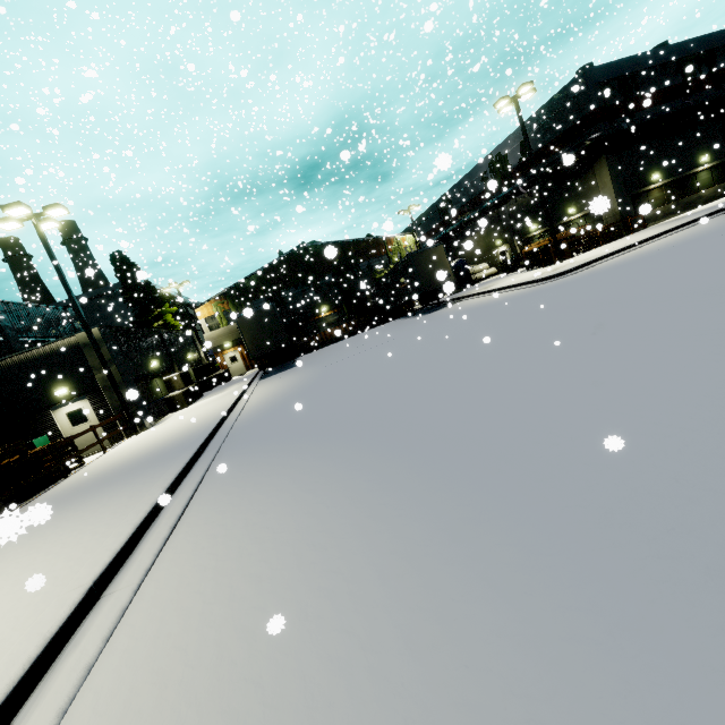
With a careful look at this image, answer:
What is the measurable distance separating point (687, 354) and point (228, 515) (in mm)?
6300

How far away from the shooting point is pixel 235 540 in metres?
4.16

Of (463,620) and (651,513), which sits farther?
(651,513)

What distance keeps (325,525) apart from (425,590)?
1508mm

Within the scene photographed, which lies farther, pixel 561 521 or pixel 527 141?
pixel 527 141

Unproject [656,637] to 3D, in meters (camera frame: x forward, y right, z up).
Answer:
(1.75, 1.42, -1.32)

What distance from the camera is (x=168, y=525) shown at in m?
5.15

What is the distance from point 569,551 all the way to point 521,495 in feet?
2.36

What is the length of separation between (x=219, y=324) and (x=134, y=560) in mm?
34549

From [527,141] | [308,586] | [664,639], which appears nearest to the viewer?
[664,639]

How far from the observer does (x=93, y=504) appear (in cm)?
703

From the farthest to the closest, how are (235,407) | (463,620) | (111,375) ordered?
1. (111,375)
2. (235,407)
3. (463,620)

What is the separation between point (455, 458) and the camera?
415cm

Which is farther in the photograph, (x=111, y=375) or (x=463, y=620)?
(x=111, y=375)

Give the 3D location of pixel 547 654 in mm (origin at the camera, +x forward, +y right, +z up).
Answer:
(1844, 942, -1484)

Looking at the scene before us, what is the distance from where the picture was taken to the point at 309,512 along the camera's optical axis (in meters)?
4.14

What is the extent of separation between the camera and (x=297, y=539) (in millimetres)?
3697

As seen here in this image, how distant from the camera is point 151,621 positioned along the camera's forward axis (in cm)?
328

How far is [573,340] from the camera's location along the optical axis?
22.6ft

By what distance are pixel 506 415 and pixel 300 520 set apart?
2.89 m

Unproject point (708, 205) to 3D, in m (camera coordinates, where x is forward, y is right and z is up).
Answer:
(23.42, 22.36, 10.14)

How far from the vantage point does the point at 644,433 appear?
3.32 metres

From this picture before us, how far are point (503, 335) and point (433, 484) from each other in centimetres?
673
